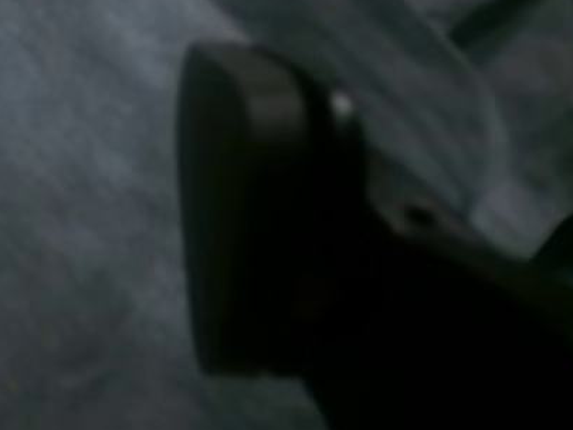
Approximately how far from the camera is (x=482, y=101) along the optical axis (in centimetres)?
24.8

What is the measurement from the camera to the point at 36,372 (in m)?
0.173

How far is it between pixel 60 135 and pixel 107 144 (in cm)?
1.2

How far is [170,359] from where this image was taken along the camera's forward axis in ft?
0.631

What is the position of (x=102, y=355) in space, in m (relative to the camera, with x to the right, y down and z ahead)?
(-0.043, 0.034, 0.183)

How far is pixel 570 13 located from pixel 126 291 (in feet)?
0.606

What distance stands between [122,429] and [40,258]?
0.146 ft

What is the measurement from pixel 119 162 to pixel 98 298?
0.111 ft

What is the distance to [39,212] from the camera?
0.176m

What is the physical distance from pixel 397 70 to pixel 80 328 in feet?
0.374

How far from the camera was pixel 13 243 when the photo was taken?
0.172 meters

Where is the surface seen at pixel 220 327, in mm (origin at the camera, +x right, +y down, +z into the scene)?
(-8, 13, 96)

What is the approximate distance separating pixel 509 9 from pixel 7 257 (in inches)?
7.21

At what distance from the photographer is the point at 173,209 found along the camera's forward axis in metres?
0.196

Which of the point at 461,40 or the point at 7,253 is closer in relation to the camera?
the point at 7,253

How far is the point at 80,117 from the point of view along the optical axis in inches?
7.22

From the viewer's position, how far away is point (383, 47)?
0.226 m

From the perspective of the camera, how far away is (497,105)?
0.263 metres

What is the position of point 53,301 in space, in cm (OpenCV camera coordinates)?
(-5.4, 2.1, 17.7)
